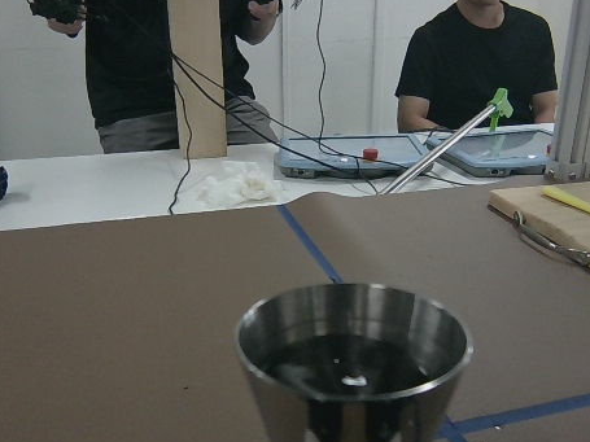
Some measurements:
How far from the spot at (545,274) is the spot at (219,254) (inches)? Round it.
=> about 12 inches
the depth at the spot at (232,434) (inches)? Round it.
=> about 14 inches
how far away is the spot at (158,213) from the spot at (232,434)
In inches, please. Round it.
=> about 26 inches
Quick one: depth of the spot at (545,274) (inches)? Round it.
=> about 21 inches
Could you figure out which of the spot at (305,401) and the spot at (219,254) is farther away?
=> the spot at (219,254)
